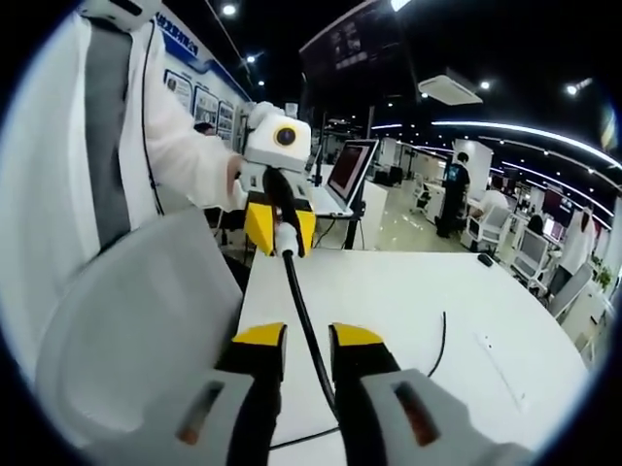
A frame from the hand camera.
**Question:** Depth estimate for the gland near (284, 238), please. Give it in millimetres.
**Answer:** 173 millimetres

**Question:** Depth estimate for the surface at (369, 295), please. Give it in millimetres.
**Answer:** 506 millimetres

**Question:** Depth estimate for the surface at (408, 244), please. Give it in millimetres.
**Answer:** 2756 millimetres

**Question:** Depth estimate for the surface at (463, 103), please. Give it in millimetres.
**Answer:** 2142 millimetres

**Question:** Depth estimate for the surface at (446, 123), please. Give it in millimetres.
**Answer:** 3799 millimetres

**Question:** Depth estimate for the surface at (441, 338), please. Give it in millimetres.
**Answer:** 363 millimetres

